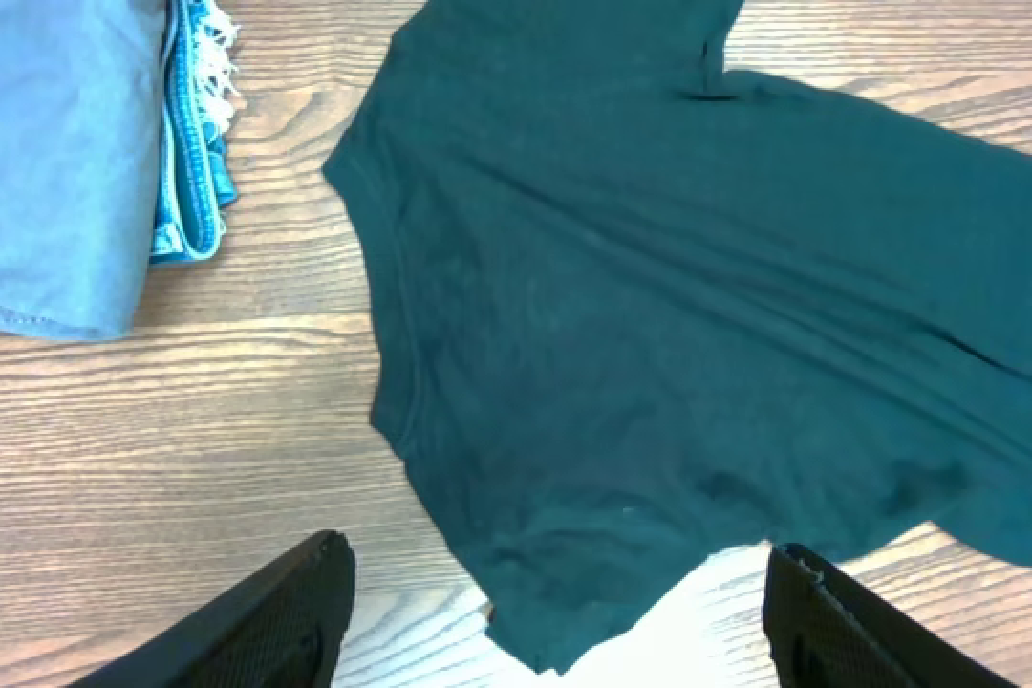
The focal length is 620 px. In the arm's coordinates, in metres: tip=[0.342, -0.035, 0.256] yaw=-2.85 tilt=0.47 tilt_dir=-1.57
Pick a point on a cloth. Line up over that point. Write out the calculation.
Cloth: at (776, 318)
Spot straight below the gripper: (494, 401)
Offset right in the picture ≈ 0.170 m
Offset up in the picture ≈ 0.051 m
Picture right, in the arm's axes = (cos(yaw), sin(yaw)) = (cos(-2.85), sin(-2.85)) = (-0.958, -0.287)
Picture up, in the arm's axes = (-sin(yaw), cos(yaw)) = (0.287, -0.958)
Move = offset right · picture right + offset up · picture up = 0.170 · (-0.958, -0.287) + 0.051 · (0.287, -0.958) = (-0.148, -0.098) m
New position = tip + move = (0.342, -0.035) + (-0.148, -0.098) = (0.194, -0.133) m
Length of the move = √((-0.148)² + (-0.098)²) = 0.178 m
Lined up to begin with (within 0.02 m)? 0.178 ≥ 0.02, so no
